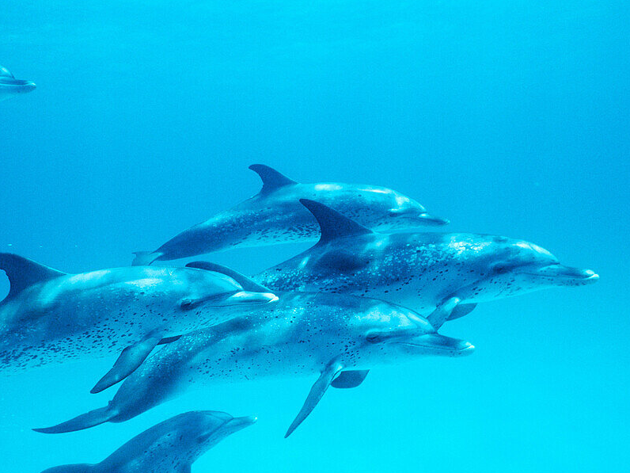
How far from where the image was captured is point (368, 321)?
3.87m

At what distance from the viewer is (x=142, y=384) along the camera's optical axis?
383cm

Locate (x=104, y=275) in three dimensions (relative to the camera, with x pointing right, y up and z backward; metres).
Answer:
(-1.51, -0.28, -3.99)

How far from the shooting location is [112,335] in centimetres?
384

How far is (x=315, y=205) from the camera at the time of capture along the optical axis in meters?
4.46

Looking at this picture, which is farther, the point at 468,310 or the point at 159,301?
the point at 468,310

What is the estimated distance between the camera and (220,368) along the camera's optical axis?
4.03 m

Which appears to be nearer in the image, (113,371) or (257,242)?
(113,371)

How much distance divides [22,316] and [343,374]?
7.73 ft

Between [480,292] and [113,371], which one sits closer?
[113,371]

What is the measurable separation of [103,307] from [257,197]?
7.39 feet

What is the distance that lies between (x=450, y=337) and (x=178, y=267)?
2.05 metres

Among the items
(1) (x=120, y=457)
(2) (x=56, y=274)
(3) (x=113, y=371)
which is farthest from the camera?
(1) (x=120, y=457)

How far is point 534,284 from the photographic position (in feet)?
14.7

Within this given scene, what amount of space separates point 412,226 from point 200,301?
2889 millimetres

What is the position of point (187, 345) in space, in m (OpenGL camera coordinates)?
(-0.94, -0.80, -4.07)

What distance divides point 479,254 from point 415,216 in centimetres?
135

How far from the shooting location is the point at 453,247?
4.50 metres

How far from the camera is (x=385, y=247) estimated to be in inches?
176

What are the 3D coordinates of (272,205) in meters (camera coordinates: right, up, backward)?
(-0.42, 0.31, -5.48)

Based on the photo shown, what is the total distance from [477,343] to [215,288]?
2931 centimetres

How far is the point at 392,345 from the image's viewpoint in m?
3.82

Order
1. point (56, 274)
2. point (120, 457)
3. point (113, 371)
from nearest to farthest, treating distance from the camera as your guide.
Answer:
point (113, 371)
point (56, 274)
point (120, 457)
